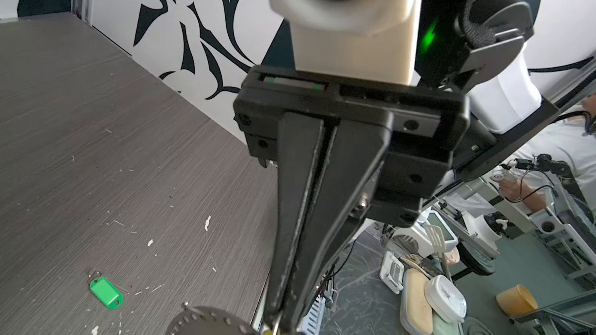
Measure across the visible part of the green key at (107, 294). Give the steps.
True size ≈ 5.0 cm
Edges: (93, 280), (120, 306)
Size in the image = √((120 − 93)² + (306 − 280)²) = 37 px
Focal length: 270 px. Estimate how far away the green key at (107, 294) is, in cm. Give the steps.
Distance from the camera = focal length × true size ÷ size in the image = 270 × 5.0 ÷ 37 = 36.5 cm
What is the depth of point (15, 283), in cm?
32.9
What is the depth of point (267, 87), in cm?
12.5
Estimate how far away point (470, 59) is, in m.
0.18
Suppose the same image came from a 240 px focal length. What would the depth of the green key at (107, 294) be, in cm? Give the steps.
Distance from the camera = focal length × true size ÷ size in the image = 240 × 5.0 ÷ 37 = 32.4 cm
